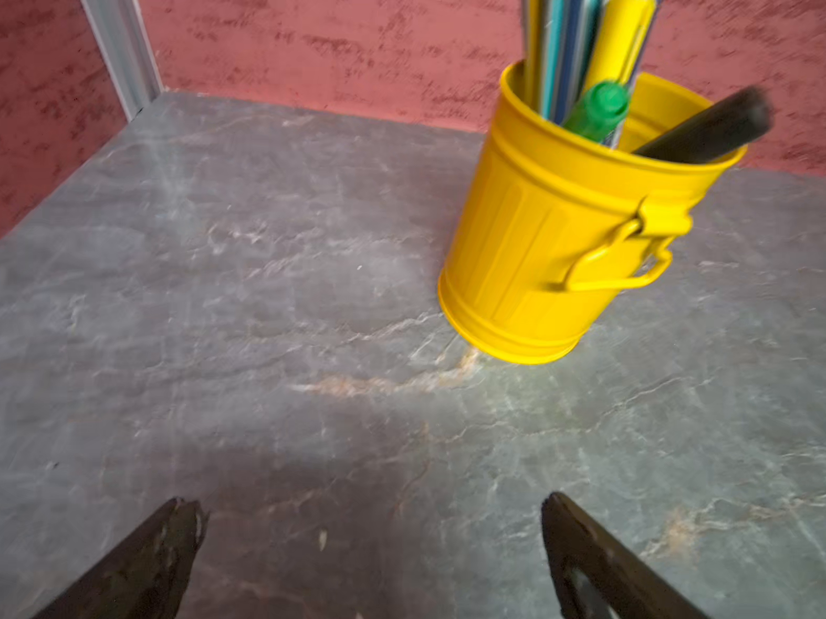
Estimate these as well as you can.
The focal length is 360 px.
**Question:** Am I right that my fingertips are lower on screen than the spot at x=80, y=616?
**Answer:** no

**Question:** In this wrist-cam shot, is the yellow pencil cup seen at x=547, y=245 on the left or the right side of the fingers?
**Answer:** right

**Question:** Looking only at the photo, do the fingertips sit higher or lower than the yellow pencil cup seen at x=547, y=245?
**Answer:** lower

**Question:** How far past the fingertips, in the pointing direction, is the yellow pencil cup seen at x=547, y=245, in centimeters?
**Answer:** 8.1cm

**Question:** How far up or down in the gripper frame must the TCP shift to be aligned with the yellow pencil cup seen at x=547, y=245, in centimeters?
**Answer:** up 4.5cm

